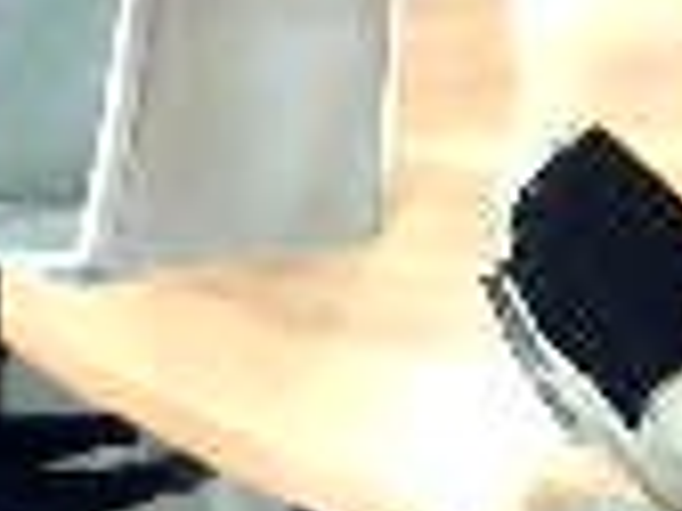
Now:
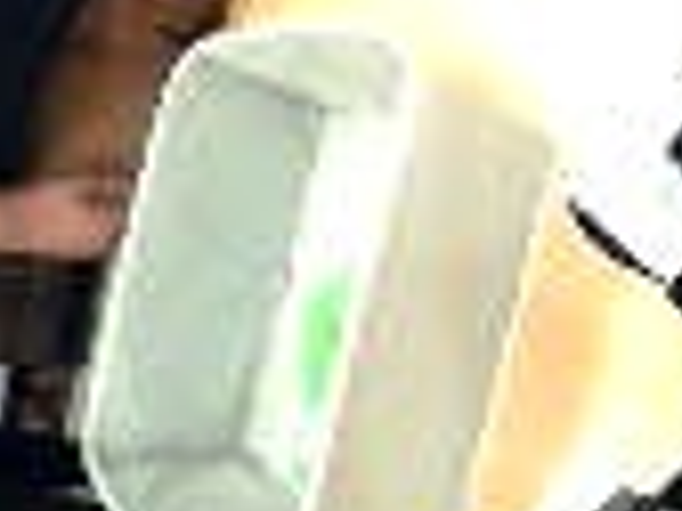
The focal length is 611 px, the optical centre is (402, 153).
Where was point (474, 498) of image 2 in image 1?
[396, 105]
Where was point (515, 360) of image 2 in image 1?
out of view
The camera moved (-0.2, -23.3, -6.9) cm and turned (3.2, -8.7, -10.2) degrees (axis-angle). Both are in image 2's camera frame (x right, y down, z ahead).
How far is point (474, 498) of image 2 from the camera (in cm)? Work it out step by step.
Match in image 1: (396, 105)
Lens distortion: too large to triangulate
Depth by eye: about 37.3 cm
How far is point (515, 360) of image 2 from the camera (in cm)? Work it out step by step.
Match in image 1: out of view, so can't triangulate
Depth by eye: about 38.3 cm
